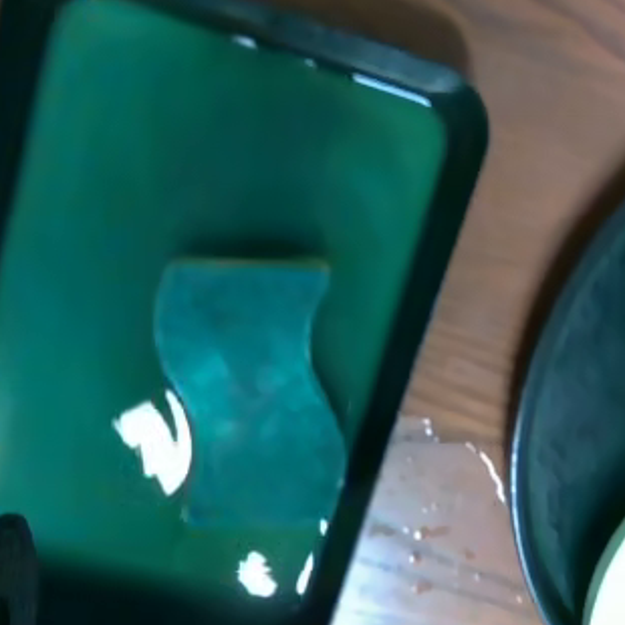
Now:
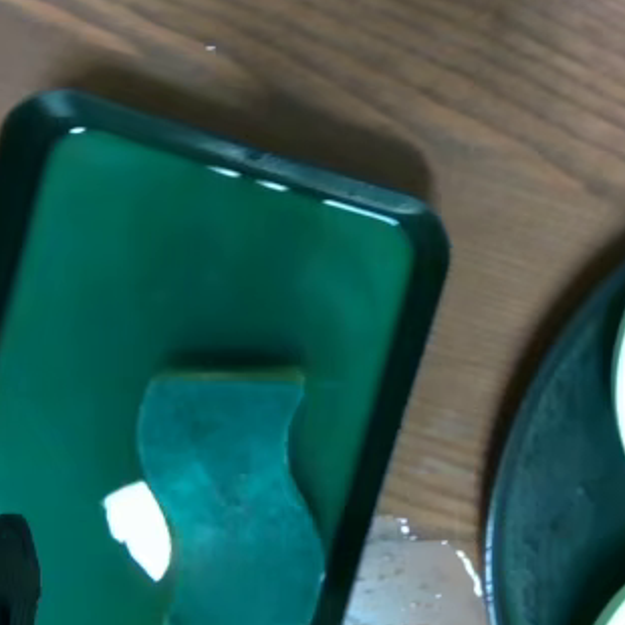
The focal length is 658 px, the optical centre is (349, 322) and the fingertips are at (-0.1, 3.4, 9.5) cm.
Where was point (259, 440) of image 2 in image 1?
[280, 331]
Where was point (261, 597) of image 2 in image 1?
[281, 492]
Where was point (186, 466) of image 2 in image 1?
[205, 357]
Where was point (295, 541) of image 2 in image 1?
[317, 437]
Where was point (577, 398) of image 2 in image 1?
[614, 300]
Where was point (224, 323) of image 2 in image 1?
[244, 209]
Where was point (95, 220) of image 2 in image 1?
[107, 95]
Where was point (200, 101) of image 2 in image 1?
out of view
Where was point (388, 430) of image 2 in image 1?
[414, 330]
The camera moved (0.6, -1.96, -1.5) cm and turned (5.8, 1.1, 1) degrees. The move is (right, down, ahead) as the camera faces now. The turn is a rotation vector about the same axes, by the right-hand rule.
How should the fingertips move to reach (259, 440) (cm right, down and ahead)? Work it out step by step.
In image 1: (280, 331)
Lens distortion: small
With the camera's turn undone = (280, 331) rotated by (-5.8, -1.1, -1) degrees = (267, 399)
Parallax in y = 399 - 440 = -41 px
Pixels from centre = 399 - 322 = 77 px
Depth = (focal length * move down - pixels from centre * move ahead) / parallax = (658 * (-1.96) - 77 * (-1.5)) / (-41) = (-1289.68 - (-115.5)) / (-41) = -1174.18 / (-41) = 28.6 cm
Right of the camera = (x - centre x) * depth / focal length = (259 - 349) * 28.6 / 658 = -3.9 cm
Down from the camera = (y - centre y) * depth / focal length = (440 - 322) * 28.6 / 658 = 5.1 cm
Offset = (right, down, depth) - fingertips = (-3.9, 5.1, 28.6) - (-0.1, 3.4, 9.5) = (-3.8, 1.7, 19.1) cm
Between the fingers? no
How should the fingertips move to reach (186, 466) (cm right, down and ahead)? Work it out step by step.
In image 1: (205, 357)
Lens distortion: small
With the camera's turn undone = (205, 357) rotated by (-5.8, -1.1, -1) degrees = (191, 427)
Parallax in y = 427 - 466 = -39 px
Pixels from centre = 427 - 322 = 105 px
Depth = (focal length * move down - pixels from centre * move ahead) / parallax = (658 * (-1.96) - 105 * (-1.5)) / (-39) = (-1289.68 - (-157.5)) / (-39) = -1132.18 / (-39) = 29.0 cm
Right of the camera = (x - centre x) * depth / focal length = (186 - 349) * 29.0 / 658 = -7.2 cm
Down from the camera = (y - centre y) * depth / focal length = (466 - 322) * 29.0 / 658 = 6.3 cm
Offset = (right, down, depth) - fingertips = (-7.2, 6.3, 29.0) - (-0.1, 3.4, 9.5) = (-7.1, 2.9, 19.5) cm
Between the fingers? no
